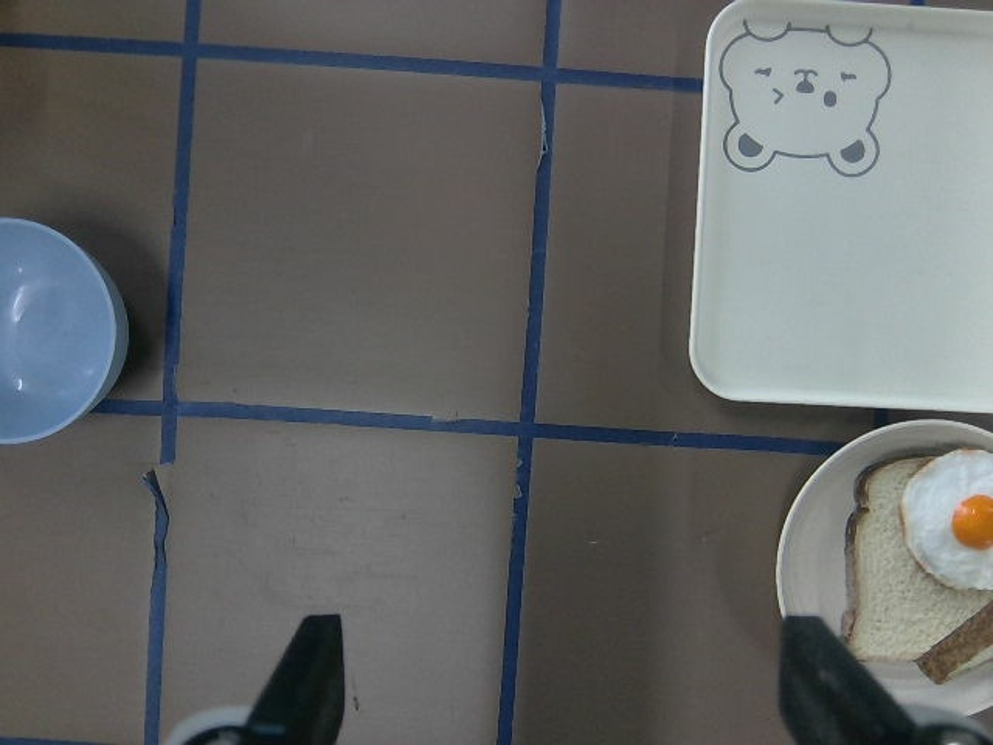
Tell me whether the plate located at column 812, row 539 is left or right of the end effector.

Right, judging by the image.

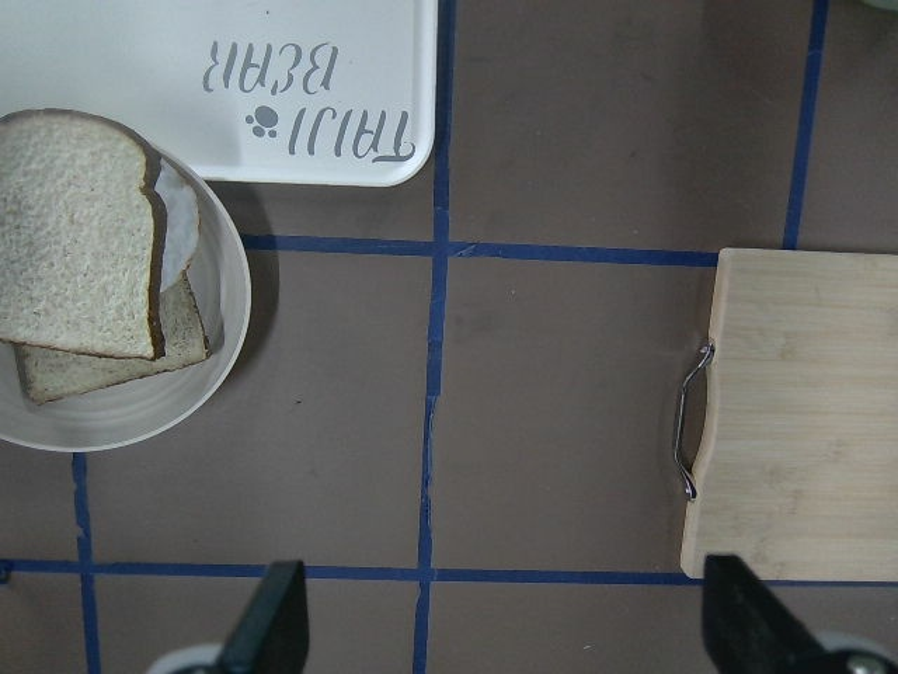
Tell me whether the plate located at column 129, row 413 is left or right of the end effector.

Left, judging by the image.

